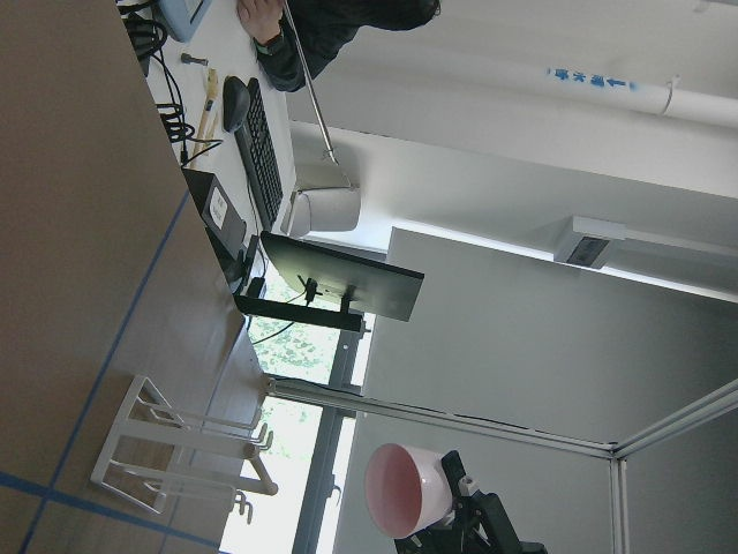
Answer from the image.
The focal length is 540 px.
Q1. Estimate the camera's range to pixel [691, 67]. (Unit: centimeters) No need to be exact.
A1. 249 centimeters

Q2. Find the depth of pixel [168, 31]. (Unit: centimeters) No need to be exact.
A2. 77 centimeters

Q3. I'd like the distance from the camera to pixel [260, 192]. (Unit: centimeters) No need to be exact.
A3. 134 centimeters

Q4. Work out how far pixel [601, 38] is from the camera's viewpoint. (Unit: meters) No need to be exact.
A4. 2.46 meters

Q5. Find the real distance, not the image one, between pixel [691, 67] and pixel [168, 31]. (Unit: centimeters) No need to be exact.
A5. 256 centimeters

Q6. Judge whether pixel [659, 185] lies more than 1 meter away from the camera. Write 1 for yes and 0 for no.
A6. 1

